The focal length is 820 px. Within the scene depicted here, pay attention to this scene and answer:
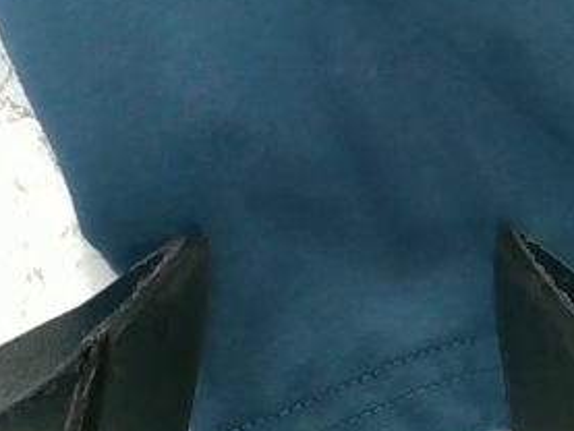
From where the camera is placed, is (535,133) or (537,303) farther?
(535,133)

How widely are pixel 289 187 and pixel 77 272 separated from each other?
43 millimetres

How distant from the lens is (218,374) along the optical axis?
0.154 m

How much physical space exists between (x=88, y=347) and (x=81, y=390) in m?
0.010

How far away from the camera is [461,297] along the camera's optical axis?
152 mm

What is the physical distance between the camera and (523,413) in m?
0.124

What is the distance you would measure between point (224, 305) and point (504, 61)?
67mm

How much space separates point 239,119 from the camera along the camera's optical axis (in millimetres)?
144

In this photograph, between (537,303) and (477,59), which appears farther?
(477,59)

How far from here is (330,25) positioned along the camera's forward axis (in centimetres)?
14.2

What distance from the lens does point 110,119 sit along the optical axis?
14.3 cm

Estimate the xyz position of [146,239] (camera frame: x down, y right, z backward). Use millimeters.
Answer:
(4, -25, -149)

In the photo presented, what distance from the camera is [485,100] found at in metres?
0.142

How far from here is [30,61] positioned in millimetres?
141

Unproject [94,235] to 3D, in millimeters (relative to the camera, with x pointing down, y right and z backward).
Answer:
(3, -34, -150)

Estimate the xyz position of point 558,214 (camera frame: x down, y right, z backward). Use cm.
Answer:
(0.0, 5.0, -14.6)

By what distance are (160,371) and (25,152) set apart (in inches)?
2.21

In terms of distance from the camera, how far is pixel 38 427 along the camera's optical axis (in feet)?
0.245

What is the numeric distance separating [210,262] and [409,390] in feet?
0.146

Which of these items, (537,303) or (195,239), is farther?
(195,239)
